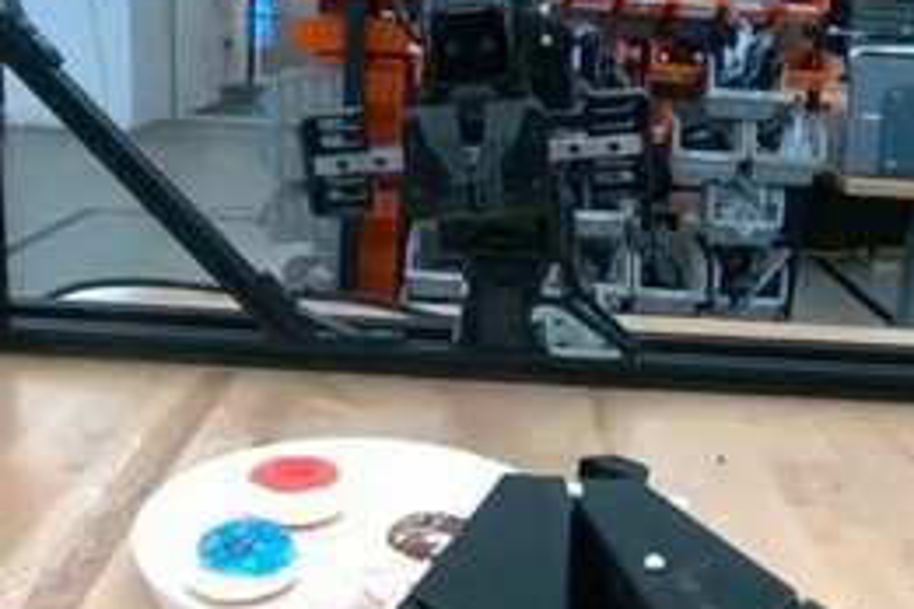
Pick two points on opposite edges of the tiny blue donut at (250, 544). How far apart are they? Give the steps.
Real span ≈ 4.0 cm
Edges: (197, 549), (292, 549)
Span in the image = 292 - 197 = 95 px
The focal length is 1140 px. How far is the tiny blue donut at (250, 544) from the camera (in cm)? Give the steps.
Depth = focal length · real span / span in the image = 1140 · 4.0 / 95 = 48.0 cm
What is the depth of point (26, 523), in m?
0.53
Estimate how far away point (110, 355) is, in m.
0.76
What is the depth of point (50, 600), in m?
0.46
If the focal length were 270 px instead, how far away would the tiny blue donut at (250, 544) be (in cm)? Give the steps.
Depth = focal length · real span / span in the image = 270 · 4.0 / 95 = 11.4 cm
